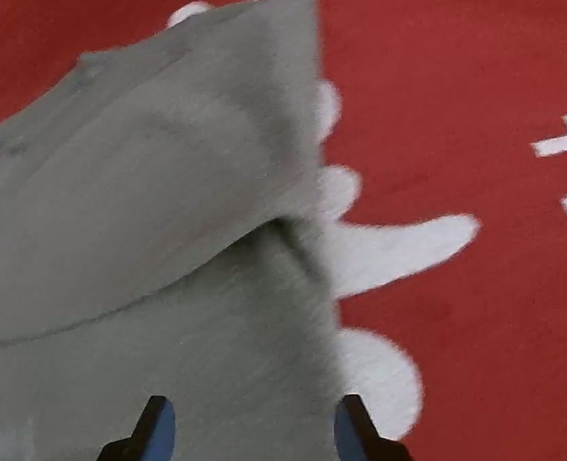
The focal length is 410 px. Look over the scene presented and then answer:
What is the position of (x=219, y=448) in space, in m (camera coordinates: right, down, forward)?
(-0.027, 0.095, 0.161)

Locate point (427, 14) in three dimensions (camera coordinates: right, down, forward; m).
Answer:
(0.079, -0.121, 0.195)

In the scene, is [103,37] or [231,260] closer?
[231,260]

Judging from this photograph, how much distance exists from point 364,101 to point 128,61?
7.15 inches

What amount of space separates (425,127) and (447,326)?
0.087 m

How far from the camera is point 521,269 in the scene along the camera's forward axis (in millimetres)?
142

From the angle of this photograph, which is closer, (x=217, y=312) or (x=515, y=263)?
(x=515, y=263)

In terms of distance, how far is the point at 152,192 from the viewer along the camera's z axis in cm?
21.3

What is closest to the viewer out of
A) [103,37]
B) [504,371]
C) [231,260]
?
[504,371]

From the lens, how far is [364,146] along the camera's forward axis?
18.2 cm

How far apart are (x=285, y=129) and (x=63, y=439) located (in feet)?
0.696

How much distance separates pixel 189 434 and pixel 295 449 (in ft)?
0.172

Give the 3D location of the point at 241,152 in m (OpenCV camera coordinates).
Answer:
(-0.019, -0.038, 0.195)

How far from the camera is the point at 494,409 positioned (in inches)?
5.13

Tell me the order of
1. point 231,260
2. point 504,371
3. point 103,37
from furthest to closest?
point 103,37, point 231,260, point 504,371

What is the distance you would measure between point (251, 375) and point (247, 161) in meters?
0.096

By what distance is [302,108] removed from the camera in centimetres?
18.8

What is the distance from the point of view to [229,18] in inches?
9.39

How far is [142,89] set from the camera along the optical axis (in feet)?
0.806

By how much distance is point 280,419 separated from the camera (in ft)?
0.507

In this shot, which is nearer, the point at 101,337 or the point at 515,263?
the point at 515,263

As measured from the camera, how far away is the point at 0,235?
267 mm

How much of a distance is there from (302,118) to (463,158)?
2.88 inches
